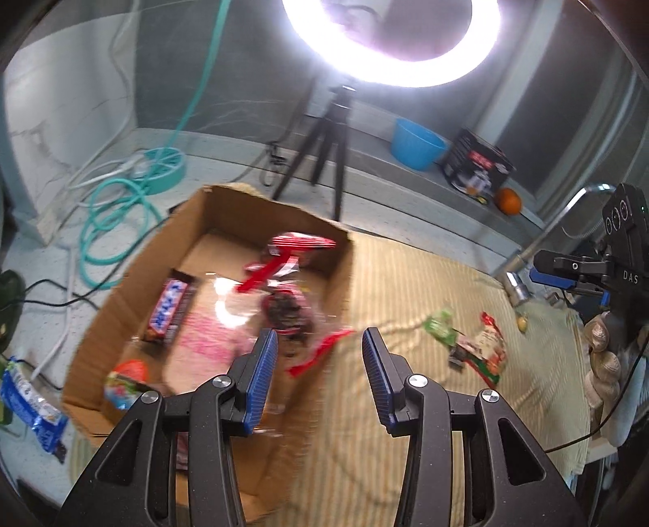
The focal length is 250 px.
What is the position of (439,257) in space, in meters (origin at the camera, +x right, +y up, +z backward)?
(0.195, 0.020, -0.374)

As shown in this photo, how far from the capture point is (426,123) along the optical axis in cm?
44.3

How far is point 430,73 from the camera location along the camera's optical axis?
21.3 centimetres

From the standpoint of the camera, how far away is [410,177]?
1.392 ft

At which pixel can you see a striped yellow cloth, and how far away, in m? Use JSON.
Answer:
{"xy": [406, 284], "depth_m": 0.309}

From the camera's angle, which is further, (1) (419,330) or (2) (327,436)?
(1) (419,330)

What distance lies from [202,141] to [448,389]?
55.4 cm

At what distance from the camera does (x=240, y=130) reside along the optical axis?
0.385m

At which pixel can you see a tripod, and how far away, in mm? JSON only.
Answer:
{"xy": [340, 162], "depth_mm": 323}

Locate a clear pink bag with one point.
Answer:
[211,337]

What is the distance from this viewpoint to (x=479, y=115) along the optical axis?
1.314ft

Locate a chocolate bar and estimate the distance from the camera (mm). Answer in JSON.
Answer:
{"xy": [168, 310], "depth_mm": 185}

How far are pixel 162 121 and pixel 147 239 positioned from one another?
11.21 inches

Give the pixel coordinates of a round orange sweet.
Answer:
(128, 379)

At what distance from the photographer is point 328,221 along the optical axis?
23.6 centimetres

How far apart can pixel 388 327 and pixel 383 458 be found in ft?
0.464

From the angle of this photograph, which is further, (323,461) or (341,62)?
(341,62)

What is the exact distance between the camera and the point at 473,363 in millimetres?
260

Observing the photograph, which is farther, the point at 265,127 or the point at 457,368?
the point at 265,127

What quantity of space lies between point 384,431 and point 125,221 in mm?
425

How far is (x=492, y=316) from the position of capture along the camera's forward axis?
321 mm

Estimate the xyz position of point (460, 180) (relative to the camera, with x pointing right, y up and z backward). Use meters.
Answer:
(0.281, 0.178, -0.416)

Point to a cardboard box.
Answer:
(343,264)
